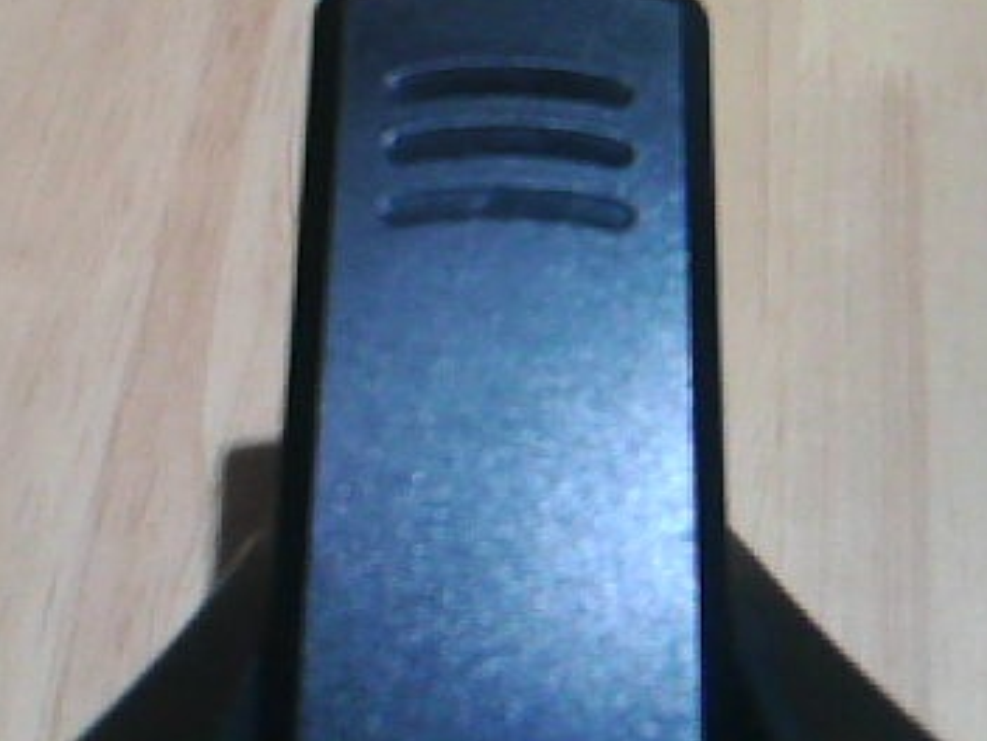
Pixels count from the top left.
Compared with the jaws, the wood planks at column 979, row 228 is off to the right.
Measured along the approach axis, the fingertips are short of the wood planks at column 979, row 228 by 11 centimetres.
